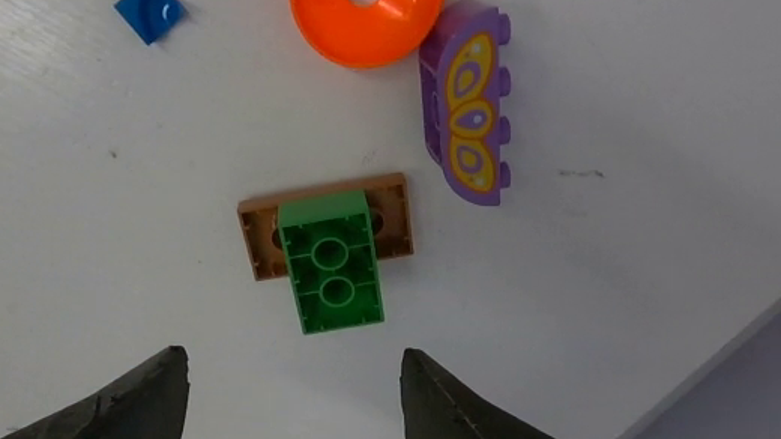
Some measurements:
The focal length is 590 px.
Does the left side of the frame lie nearer to the tiny blue tile @ (152, 11) than the right side does?
(A) no (B) yes
-> B
If this picture were rotated 180 degrees, would the green brick @ (325, 230) end up to the left or right of the purple lego @ (466, 83)?
(A) left (B) right
-> B
Trimming the image upward from its lower edge, which of the tiny blue tile @ (152, 11) or the purple lego @ (466, 83) is the first to be trimmed off?
(A) the purple lego (B) the tiny blue tile
-> A
Switching this landscape shot to portrait by rotating it 90 degrees to the left, is the tiny blue tile @ (152, 11) below or above the purple lego @ (466, 83)?
(A) below (B) above
-> A
